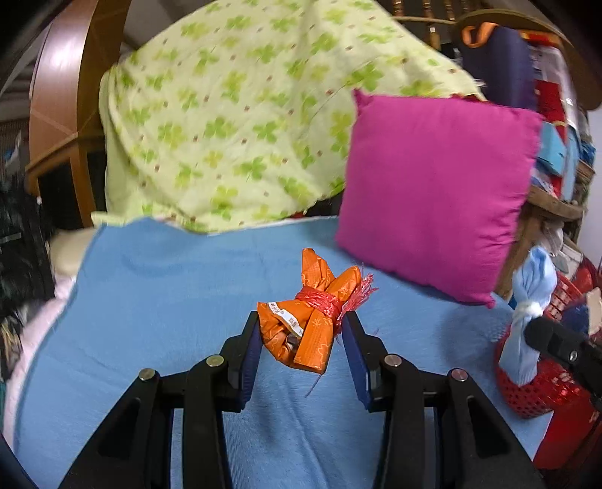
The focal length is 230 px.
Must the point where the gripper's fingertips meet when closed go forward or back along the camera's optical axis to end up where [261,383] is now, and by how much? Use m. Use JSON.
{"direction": "forward", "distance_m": 0.110}

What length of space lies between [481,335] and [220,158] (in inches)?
36.86

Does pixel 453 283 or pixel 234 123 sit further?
pixel 234 123

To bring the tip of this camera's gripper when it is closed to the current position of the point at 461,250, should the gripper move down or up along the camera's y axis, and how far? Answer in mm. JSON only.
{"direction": "up", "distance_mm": 45}

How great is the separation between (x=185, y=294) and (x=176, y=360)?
0.15m

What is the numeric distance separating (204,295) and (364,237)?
321 mm

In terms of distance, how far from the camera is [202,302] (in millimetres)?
370

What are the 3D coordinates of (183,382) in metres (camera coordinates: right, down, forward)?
(-0.044, 0.047, 0.069)

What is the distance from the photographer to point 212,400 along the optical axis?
0.06 metres

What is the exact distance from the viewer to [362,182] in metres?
0.40

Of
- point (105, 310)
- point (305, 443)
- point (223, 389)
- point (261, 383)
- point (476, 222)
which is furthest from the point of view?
point (105, 310)

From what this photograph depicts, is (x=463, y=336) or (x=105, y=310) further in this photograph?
(x=105, y=310)

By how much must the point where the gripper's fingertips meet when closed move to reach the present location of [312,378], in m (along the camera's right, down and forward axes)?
(0.015, 0.109, 0.117)

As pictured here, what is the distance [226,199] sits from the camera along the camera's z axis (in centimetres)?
74.4

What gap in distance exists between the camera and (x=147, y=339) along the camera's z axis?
0.29 m

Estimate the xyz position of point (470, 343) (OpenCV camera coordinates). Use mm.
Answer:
(264, 133, 266)

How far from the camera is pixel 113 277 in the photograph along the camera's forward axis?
415 mm

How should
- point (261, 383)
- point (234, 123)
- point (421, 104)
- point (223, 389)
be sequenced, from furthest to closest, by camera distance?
1. point (234, 123)
2. point (421, 104)
3. point (261, 383)
4. point (223, 389)

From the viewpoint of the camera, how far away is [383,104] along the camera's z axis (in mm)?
354

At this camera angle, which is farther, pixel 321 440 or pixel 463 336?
pixel 463 336

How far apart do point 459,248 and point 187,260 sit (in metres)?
0.54

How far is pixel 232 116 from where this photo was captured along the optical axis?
0.75 meters

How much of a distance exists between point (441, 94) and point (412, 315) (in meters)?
0.51

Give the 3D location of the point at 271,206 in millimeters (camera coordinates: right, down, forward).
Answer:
(-99, -178, 788)

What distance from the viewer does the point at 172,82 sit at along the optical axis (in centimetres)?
62.2

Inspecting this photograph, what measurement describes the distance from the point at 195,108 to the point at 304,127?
44.9 cm

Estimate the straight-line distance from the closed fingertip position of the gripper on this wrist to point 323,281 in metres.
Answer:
0.03
